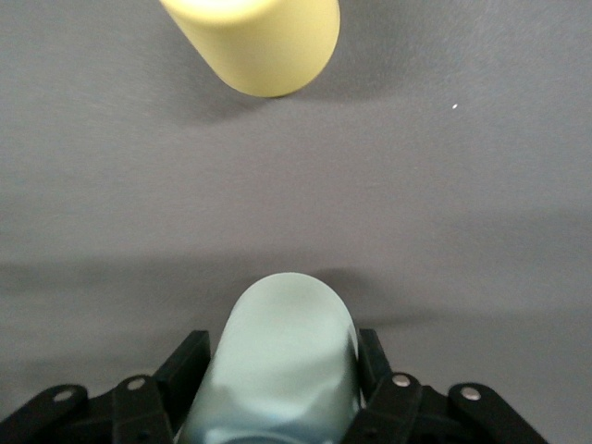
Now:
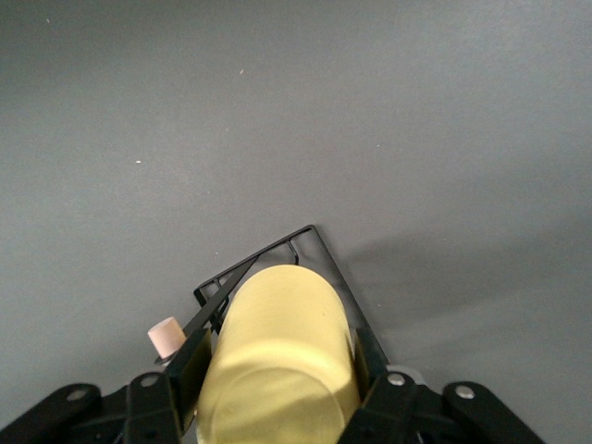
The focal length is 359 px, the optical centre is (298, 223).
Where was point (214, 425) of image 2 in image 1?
moved
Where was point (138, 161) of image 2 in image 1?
out of view
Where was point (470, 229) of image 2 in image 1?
[92, 212]
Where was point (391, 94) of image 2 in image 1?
out of view
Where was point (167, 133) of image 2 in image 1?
out of view
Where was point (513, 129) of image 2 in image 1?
[171, 76]
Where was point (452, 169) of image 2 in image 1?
[77, 114]
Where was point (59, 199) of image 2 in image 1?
out of view
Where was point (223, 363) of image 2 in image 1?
moved
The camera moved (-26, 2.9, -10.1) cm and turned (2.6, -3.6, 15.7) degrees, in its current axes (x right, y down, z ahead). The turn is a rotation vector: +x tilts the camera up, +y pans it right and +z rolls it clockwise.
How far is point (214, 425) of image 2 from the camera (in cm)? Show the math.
In image 1: it moved, so can't triangulate
Depth ≈ 12.1 cm
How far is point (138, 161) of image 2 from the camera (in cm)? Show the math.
In image 1: out of view, so can't triangulate
Depth ≈ 33.7 cm
